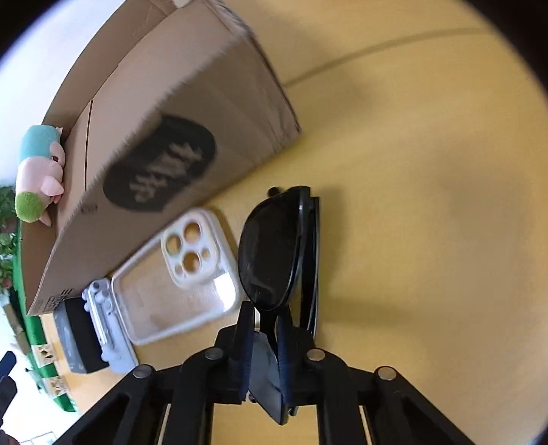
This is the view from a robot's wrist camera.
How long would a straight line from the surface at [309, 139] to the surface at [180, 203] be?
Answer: 90 millimeters or so.
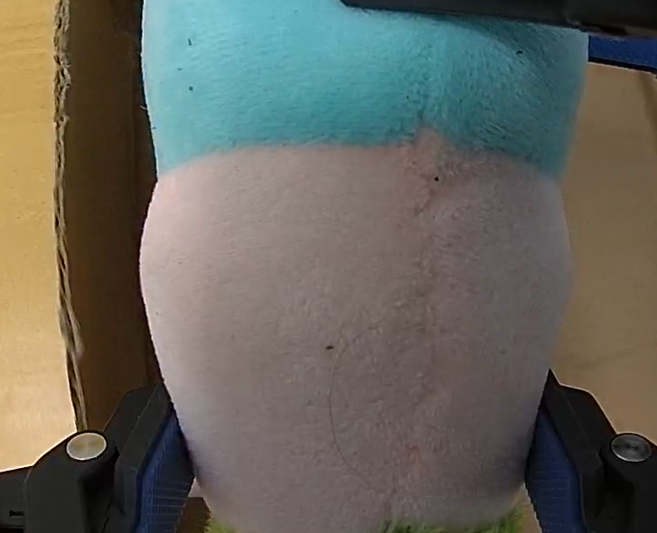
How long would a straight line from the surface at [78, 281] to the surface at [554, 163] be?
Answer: 118 millimeters or so.
